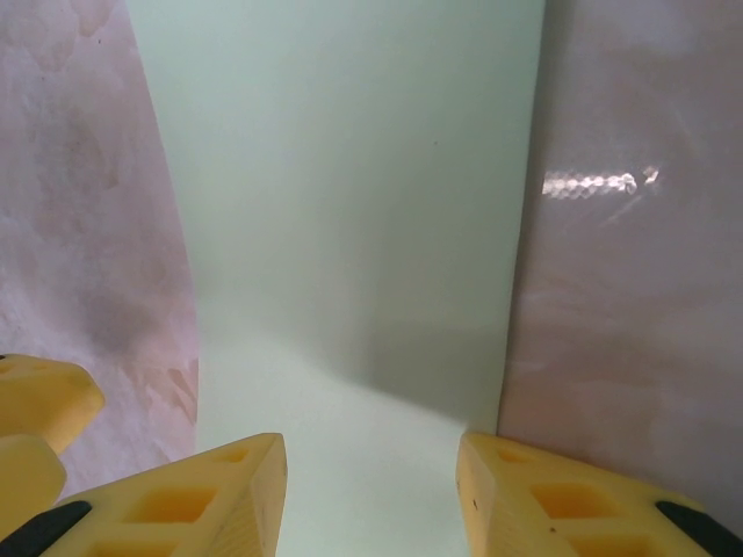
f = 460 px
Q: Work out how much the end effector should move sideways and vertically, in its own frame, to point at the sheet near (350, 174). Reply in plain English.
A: The in-plane displacement from the gripper axis to the sheet near (350, 174) amounts to 0.5 cm to the left and 5.2 cm up.
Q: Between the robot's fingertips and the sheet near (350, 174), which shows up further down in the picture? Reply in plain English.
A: The robot's fingertips are further down in the picture.
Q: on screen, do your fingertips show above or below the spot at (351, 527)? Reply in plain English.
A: In the image, the fingertips are above the spot at (351, 527).
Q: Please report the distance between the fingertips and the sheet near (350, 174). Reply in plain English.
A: From the fingertips, the distance to the sheet near (350, 174) comes to 5.7 cm.
